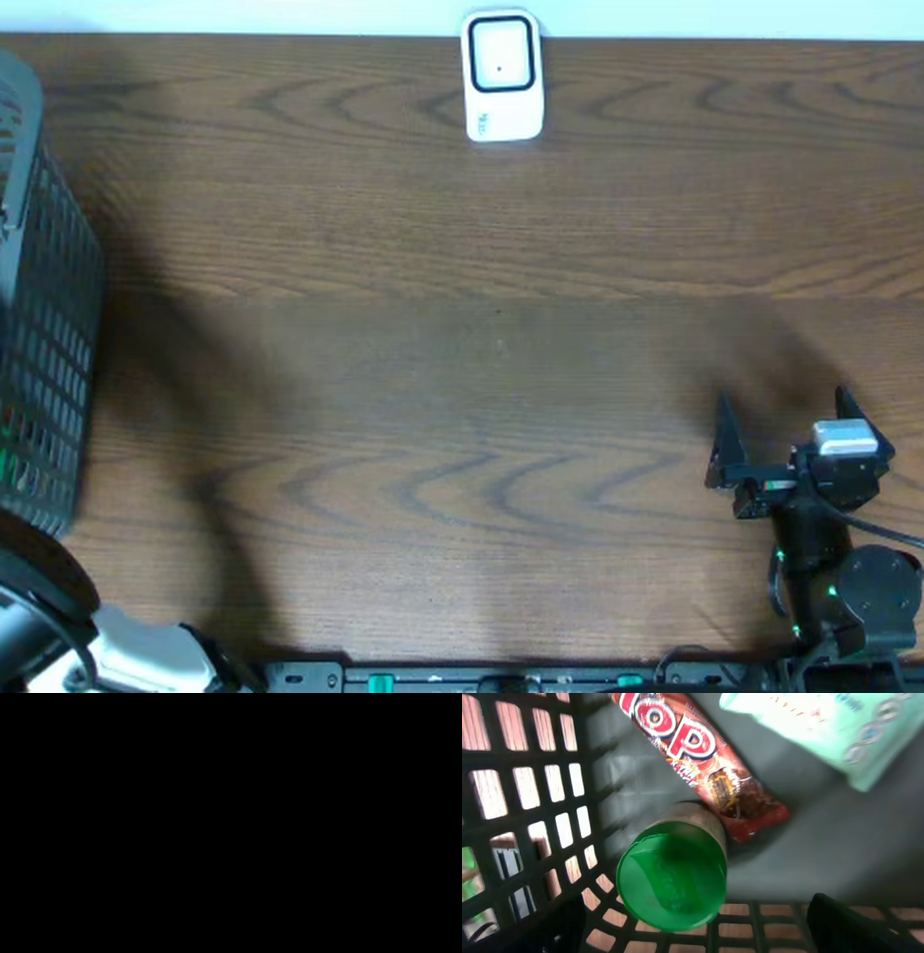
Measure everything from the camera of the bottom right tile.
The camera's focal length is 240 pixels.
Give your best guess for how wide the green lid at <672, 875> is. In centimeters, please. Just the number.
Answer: 6.3
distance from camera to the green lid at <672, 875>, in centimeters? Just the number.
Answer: 13.5
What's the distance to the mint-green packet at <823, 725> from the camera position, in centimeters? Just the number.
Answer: 16.2
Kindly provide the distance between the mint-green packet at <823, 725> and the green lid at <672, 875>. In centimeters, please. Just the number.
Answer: 14.5
